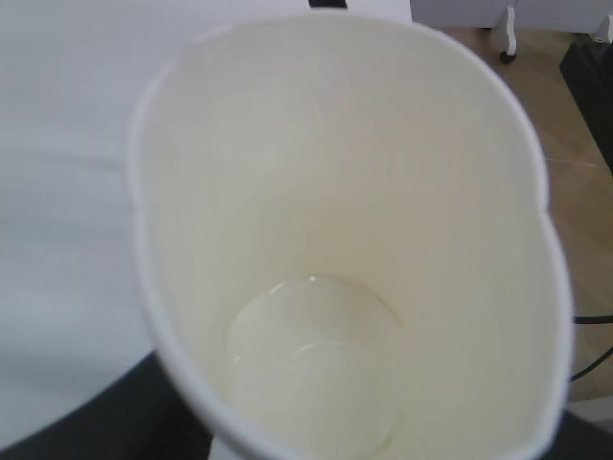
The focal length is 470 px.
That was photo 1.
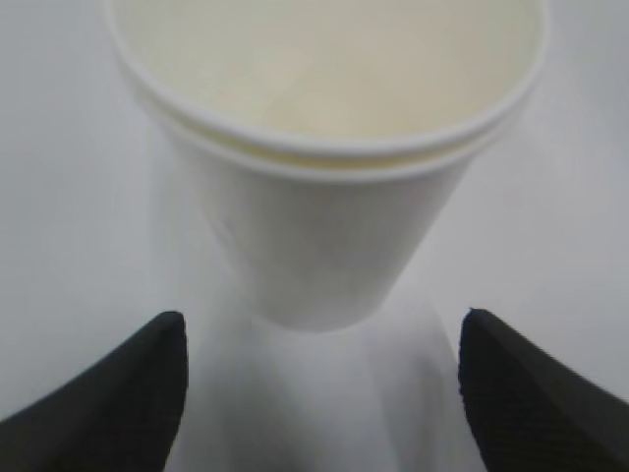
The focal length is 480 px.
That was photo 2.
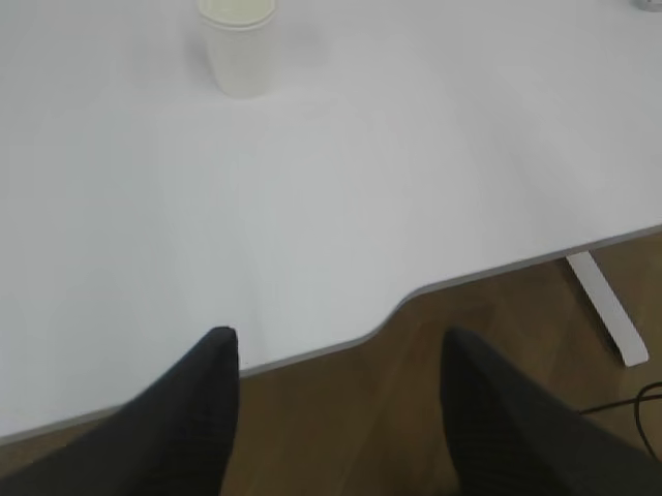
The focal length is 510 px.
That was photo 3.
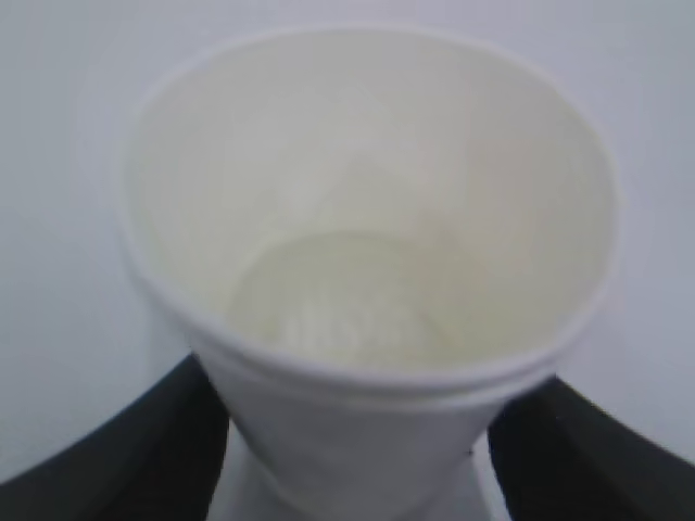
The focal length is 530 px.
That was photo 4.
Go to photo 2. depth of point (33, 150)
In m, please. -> Approximately 0.181 metres
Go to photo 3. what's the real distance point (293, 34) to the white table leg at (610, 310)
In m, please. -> Approximately 1.001 metres
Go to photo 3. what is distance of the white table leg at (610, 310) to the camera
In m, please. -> Approximately 1.158 metres
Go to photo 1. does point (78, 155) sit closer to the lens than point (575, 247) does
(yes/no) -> Yes
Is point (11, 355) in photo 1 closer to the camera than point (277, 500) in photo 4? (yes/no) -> No
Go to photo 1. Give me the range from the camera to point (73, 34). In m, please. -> Approximately 0.387 metres
